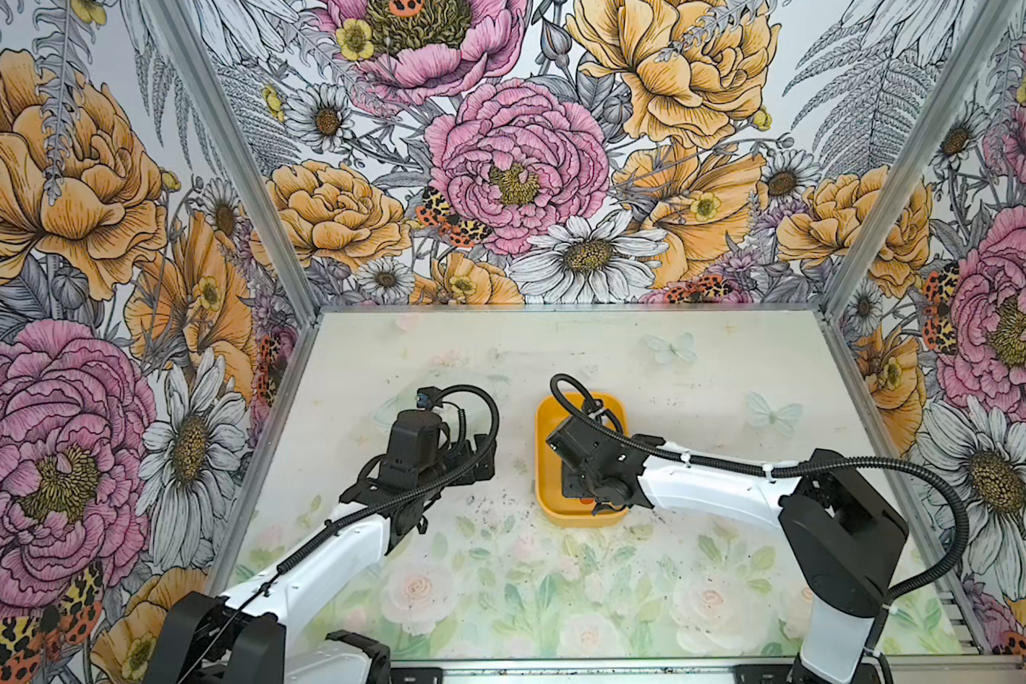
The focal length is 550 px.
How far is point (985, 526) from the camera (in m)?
0.852
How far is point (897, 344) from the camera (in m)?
1.061
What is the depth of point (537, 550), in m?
0.895
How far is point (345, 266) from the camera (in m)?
1.196
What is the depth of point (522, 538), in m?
0.905
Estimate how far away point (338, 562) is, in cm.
53.1
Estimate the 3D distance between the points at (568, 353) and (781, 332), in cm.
48.1
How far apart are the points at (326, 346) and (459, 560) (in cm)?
56.9
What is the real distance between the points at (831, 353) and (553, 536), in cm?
72.9
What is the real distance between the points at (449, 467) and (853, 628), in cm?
51.1
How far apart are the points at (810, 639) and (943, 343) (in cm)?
59.8
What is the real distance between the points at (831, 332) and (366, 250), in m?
1.053
